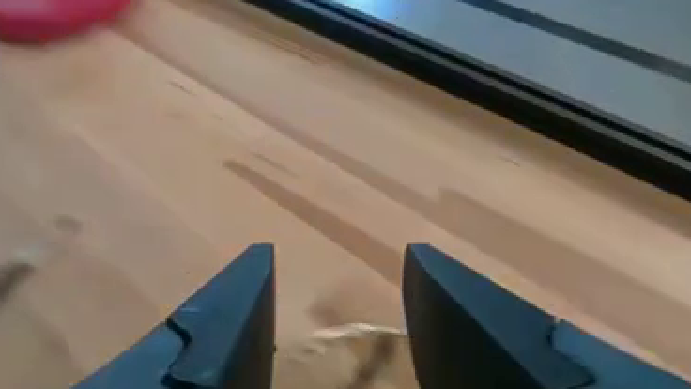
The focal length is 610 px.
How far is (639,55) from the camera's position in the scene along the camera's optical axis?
1.79m

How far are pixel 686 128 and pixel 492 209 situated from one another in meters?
1.47

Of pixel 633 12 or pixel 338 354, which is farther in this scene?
pixel 633 12

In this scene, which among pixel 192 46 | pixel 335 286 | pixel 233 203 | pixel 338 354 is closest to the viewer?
pixel 338 354

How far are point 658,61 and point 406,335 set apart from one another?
1749 mm

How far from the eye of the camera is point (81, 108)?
423 mm

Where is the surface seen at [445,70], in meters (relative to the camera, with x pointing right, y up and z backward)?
(0.066, 0.083, -0.408)

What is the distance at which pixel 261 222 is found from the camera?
348 mm

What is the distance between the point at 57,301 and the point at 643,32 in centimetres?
193.0

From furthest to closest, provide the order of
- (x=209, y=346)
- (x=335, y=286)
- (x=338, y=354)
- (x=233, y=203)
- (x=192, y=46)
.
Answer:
(x=192, y=46) → (x=233, y=203) → (x=335, y=286) → (x=338, y=354) → (x=209, y=346)

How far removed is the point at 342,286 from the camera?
319 millimetres

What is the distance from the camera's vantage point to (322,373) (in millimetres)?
289

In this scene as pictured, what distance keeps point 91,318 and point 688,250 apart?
0.31 m

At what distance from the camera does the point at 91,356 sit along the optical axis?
0.30 metres

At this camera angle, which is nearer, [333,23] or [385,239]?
[385,239]

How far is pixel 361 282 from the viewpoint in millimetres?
320

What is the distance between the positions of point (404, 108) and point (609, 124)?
123 millimetres

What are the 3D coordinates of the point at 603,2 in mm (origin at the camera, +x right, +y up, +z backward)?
(814, 609, -1971)

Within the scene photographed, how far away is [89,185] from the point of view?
1.222 ft

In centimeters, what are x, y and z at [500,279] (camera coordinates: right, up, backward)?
(7.7, -4.2, -31.9)

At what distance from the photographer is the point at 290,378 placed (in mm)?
287

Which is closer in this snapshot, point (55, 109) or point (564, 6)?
point (55, 109)
